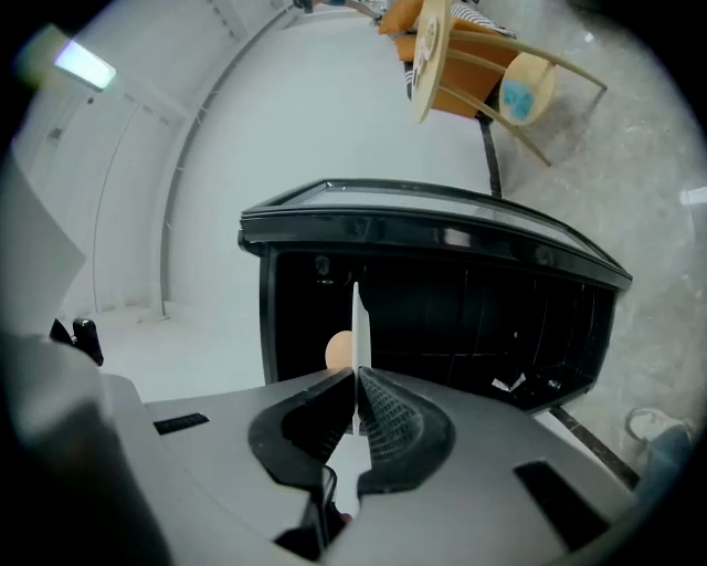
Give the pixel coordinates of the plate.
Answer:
(358, 320)

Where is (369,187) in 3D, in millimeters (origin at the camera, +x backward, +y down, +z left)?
(-477, -293, -43)

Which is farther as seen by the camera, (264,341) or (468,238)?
(264,341)

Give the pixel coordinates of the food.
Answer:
(340, 352)

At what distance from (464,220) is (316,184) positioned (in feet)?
1.34

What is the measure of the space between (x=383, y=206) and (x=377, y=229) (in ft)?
0.10

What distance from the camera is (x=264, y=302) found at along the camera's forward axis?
0.27 m

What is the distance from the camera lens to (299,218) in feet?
0.65

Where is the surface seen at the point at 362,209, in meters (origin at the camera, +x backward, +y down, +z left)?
(-0.187, -0.085, -0.008)

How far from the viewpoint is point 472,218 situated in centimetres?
17.5

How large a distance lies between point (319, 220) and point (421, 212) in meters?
0.12

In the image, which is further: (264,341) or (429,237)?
(264,341)

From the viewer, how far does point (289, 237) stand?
212 mm

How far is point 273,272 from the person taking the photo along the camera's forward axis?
10.40 inches

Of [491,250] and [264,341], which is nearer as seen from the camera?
[491,250]

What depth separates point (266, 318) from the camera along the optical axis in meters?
0.27

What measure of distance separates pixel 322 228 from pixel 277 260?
11.2cm

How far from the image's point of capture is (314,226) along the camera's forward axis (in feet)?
0.66

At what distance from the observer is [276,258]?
0.26 meters
